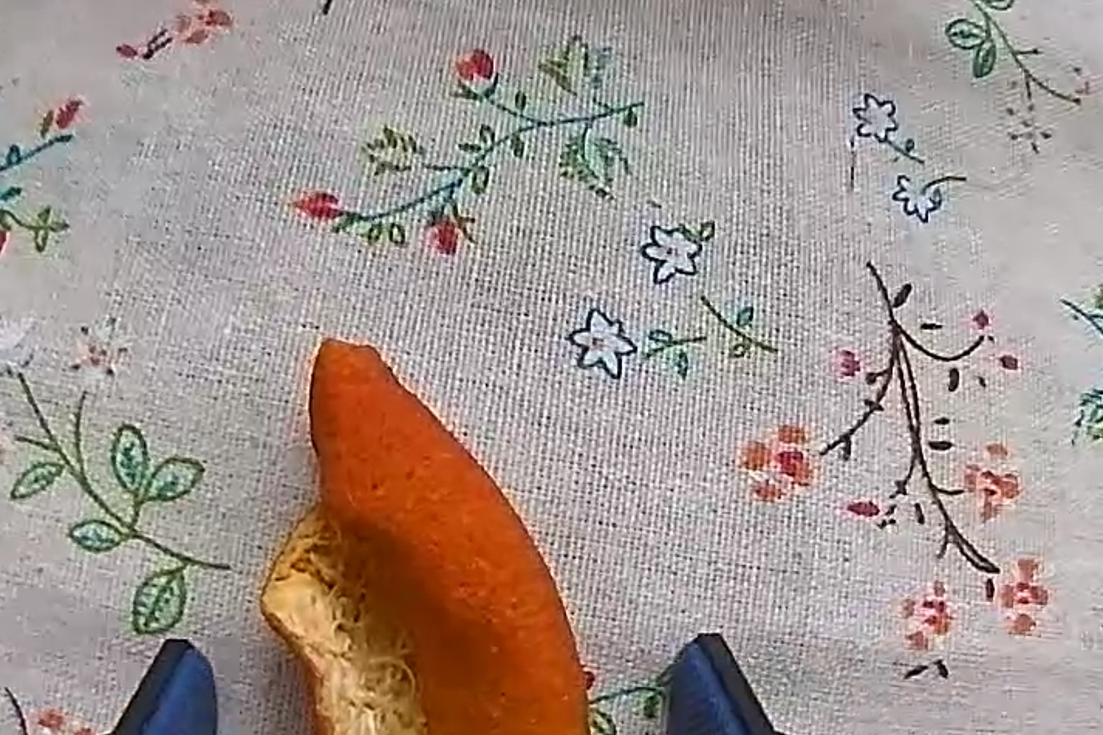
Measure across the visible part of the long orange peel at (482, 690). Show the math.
Real span ≈ 3.1 cm
Opposite edges: (310, 696), (583, 687)
Span in pixels = √((583 - 310)² + (696 - 687)²) = 273 px
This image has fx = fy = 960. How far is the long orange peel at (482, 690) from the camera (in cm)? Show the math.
Depth = focal length × real span / span in pixels = 960 × 3.1 / 273 = 10.9 cm
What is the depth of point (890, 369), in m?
0.131
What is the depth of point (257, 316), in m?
0.131
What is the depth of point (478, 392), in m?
0.129
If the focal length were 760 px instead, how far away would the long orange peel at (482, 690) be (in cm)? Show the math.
Depth = focal length × real span / span in pixels = 760 × 3.1 / 273 = 8.6 cm
